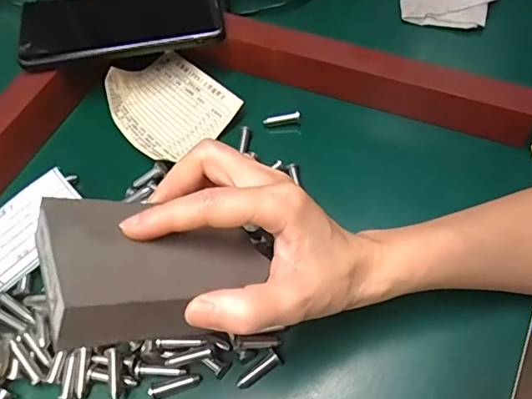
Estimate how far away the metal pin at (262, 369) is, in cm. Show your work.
Opposite edges: (239, 388), (279, 353)
Physical size ≈ 3.3 cm
Size in pixels = sqrt((279 - 239)^2 + (388 - 353)^2) = 53 px
Focal length ≈ 480 px
Distance = focal length * physical size / size in pixels = 480 * 3.3 / 53 = 29.9 cm
